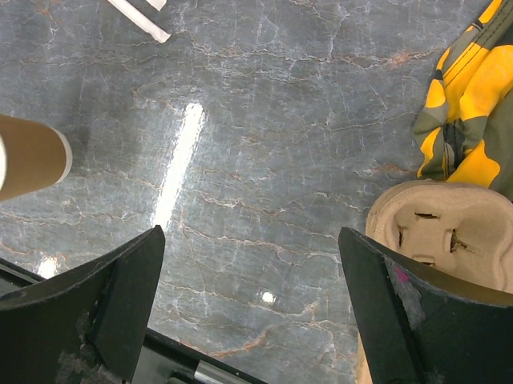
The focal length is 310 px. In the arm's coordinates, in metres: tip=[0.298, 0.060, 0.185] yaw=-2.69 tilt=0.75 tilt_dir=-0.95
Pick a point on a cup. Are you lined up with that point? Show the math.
Cup: at (36, 158)
Where the gripper would land, going straight down: (278, 191)
Error right in the image ≈ -0.198 m
Error up in the image ≈ 0.036 m
Image right, in the arm's axes = (cos(yaw), sin(yaw)) = (cos(-2.69), sin(-2.69)) = (-0.900, -0.436)
Image up, in the arm's axes = (-sin(yaw), cos(yaw)) = (0.436, -0.900)
Move = error right × image right + error up × image up = -0.198 × (-0.900, -0.436) + 0.036 × (0.436, -0.900) = (0.194, 0.054) m
New position = tip + move = (0.298, 0.060) + (0.194, 0.054) = (0.492, 0.114) m
Distance to move = √(0.194² + 0.054²) = 0.201 m
Lined up (within 0.02 m)? 0.201 ≥ 0.02, so no
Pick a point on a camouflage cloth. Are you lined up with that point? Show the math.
Camouflage cloth: at (463, 126)
Where the gripper would land, going straight down: (278, 191)
Error right in the image ≈ 0.157 m
Error up in the image ≈ 0.062 m
Image right, in the arm's axes = (cos(yaw), sin(yaw)) = (cos(-2.69), sin(-2.69)) = (-0.900, -0.436)
Image up, in the arm's axes = (-sin(yaw), cos(yaw)) = (0.436, -0.900)
Move = error right × image right + error up × image up = 0.157 × (-0.900, -0.436) + 0.062 × (0.436, -0.900) = (-0.114, -0.124) m
New position = tip + move = (0.298, 0.060) + (-0.114, -0.124) = (0.184, -0.064) m
Distance to move = √((-0.114)² + (-0.124)²) = 0.168 m
Lined up (within 0.02 m)? 0.168 ≥ 0.02, so no
